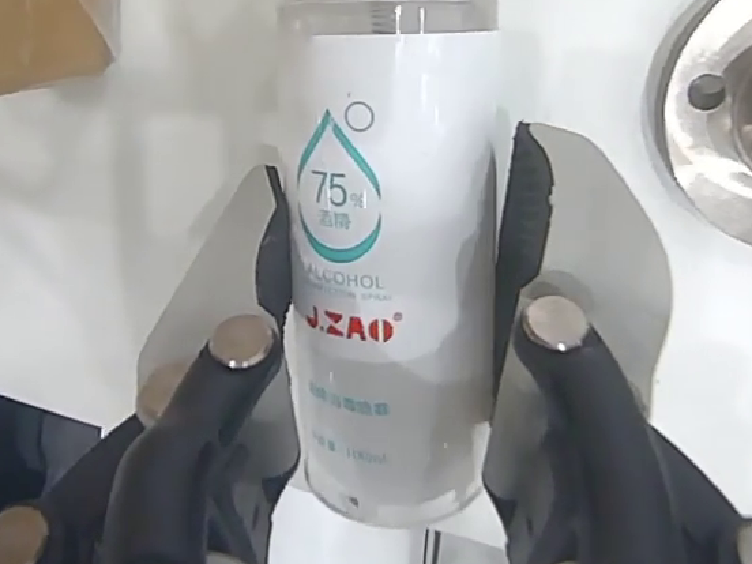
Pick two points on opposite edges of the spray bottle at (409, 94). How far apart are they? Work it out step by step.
Real span ~ 3.5 cm
Edges: (282, 94), (497, 94)
Apparent span = 497 - 282 = 215 px
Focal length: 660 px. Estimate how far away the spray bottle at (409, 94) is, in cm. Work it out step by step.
Distance = focal length * real span / apparent span = 660 * 3.5 / 215 = 10.7 cm
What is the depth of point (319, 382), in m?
0.12
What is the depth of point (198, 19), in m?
0.14
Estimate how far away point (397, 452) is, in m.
0.12
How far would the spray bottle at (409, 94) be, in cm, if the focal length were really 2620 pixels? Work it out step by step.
Distance = focal length * real span / apparent span = 2620 * 3.5 / 215 = 42.7 cm
